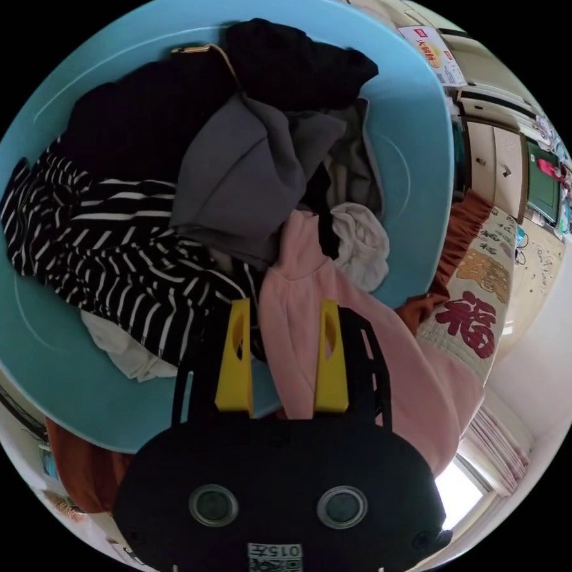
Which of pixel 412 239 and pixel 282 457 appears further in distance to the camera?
pixel 412 239

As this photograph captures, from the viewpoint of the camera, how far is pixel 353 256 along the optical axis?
1.162 feet

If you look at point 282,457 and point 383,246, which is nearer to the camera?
point 282,457

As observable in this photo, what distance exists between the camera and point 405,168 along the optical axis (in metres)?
0.211

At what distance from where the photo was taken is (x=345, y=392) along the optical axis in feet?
0.205

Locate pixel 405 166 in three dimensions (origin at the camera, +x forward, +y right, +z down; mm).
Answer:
(210, 185, -189)

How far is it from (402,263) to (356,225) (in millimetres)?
116

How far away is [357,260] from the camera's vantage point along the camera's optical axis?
354mm

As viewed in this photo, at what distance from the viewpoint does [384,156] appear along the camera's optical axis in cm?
22.7

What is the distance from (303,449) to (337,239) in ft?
1.169

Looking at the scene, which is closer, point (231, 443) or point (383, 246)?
point (231, 443)

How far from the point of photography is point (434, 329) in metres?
0.266

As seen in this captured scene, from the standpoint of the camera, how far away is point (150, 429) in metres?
0.179

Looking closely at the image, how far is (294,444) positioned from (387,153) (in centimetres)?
35.5

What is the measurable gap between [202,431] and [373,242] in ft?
1.209

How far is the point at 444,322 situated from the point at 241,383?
38.2cm

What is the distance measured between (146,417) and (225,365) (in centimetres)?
29.1

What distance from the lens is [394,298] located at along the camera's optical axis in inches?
13.02

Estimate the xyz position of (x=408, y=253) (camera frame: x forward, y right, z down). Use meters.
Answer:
(0.285, 0.225, -0.063)

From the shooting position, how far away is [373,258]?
336 millimetres

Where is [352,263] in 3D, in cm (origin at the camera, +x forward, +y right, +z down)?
(36.1, 13.8, -4.8)
